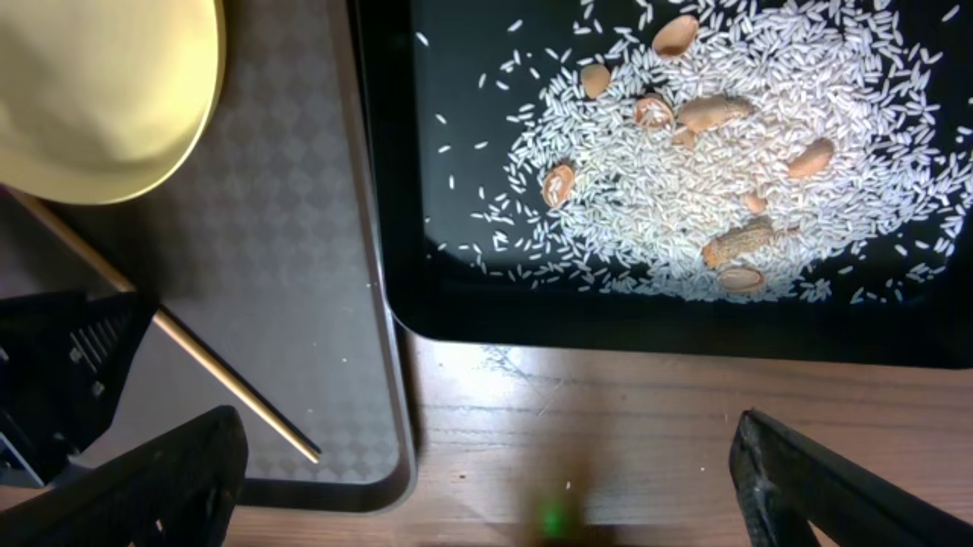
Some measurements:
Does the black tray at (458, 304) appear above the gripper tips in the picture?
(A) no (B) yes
B
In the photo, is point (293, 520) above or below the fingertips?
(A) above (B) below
B
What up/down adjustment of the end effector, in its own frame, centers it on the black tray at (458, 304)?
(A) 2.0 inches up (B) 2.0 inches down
B
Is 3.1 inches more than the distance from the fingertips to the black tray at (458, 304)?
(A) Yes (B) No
B
